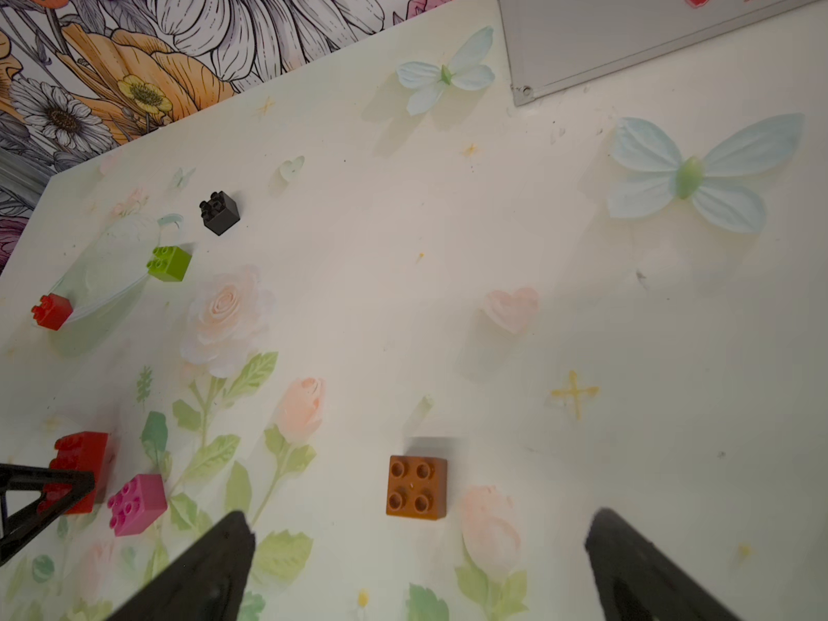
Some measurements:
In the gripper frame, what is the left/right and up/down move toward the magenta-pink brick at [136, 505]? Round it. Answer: The gripper should go 22 cm to the left and 15 cm down.
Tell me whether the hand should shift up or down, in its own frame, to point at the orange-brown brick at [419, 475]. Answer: For pointing at the orange-brown brick at [419, 475], the required vertical shift in the gripper frame is down.
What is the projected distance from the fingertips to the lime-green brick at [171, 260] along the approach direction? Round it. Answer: About 31 cm along the axis.
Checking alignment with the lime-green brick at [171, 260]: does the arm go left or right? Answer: Pretty sure it's left.
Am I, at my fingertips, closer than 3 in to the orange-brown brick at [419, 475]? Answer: no
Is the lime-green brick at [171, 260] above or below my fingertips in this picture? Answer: In the picture, the lime-green brick at [171, 260] is above the fingertips.
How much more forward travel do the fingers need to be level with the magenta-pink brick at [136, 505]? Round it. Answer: I'd say 12 cm.
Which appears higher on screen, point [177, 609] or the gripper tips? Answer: In the image, the gripper tips appear higher than point [177, 609].
